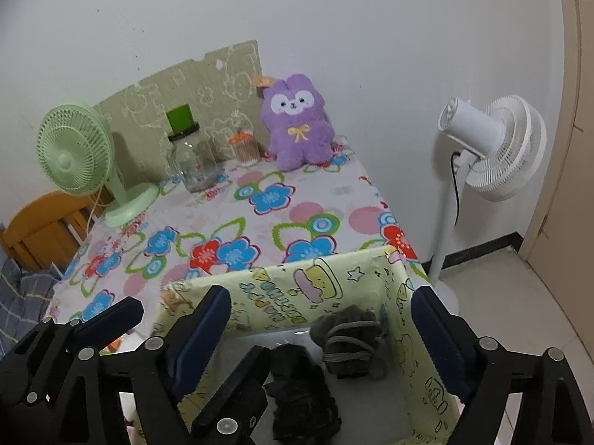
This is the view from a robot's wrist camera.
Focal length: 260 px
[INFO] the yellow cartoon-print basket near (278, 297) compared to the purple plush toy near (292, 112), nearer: the yellow cartoon-print basket
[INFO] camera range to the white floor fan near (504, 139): 48.4 centimetres
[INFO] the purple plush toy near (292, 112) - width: 12.0 centimetres
